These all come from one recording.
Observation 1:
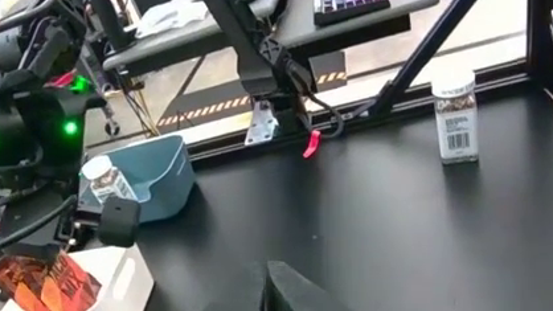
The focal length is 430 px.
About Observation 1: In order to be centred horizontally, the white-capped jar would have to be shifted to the left.
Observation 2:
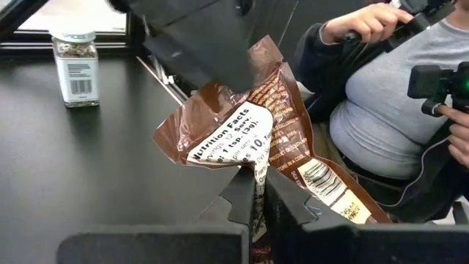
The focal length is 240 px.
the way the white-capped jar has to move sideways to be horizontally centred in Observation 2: right.
